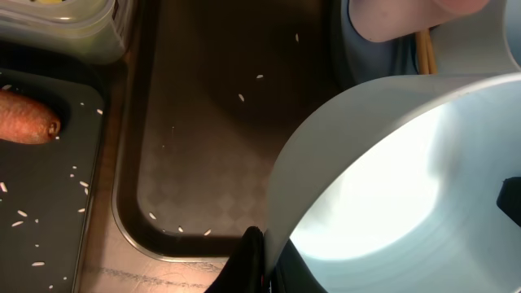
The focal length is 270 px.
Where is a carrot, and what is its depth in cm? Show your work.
Position in the image: (29, 121)
Endpoints: (30, 98), (30, 143)
Size in pixels = 143 − 98 = 45 px
Physical size ≈ 2.7 cm
Depth = focal length × physical size / size in pixels = 270 × 2.7 / 45 = 16.2 cm
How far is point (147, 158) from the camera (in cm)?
19.6
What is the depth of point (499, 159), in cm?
10.9
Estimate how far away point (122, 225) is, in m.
0.180
